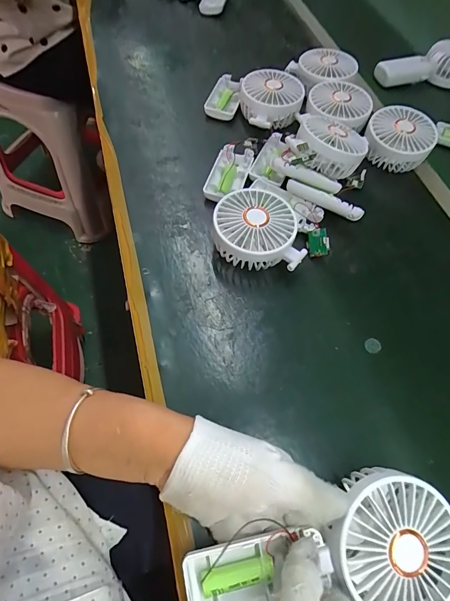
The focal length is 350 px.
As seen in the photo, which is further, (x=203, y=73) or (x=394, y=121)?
(x=203, y=73)

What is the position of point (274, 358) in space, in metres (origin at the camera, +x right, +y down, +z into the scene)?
(0.049, 0.057, 0.337)

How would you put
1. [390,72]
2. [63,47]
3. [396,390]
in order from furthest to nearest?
[63,47] > [390,72] > [396,390]

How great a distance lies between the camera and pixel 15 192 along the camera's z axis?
108.4cm

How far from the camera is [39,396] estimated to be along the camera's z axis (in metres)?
0.274

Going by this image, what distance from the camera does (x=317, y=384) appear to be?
0.328m

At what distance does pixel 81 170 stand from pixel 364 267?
93.2 cm

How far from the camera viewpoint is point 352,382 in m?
0.331

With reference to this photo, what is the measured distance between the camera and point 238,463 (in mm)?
215

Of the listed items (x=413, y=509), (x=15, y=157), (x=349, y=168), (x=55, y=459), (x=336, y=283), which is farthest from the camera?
(x=15, y=157)

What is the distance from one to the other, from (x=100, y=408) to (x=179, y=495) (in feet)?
0.280

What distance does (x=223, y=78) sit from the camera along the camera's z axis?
1.749 feet

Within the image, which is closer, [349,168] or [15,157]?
[349,168]

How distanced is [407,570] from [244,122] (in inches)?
20.65

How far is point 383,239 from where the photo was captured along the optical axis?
16.45 inches

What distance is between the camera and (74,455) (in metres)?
0.256

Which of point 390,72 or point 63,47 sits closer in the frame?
point 390,72

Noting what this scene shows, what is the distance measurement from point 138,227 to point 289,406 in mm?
258

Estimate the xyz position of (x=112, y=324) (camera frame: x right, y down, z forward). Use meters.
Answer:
(-0.474, 0.100, 1.456)

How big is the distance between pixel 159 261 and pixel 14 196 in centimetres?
97.2

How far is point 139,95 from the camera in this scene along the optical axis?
0.521 m

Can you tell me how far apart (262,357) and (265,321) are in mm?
40

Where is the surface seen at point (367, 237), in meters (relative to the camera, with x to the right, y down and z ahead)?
(0.172, -0.076, 0.418)
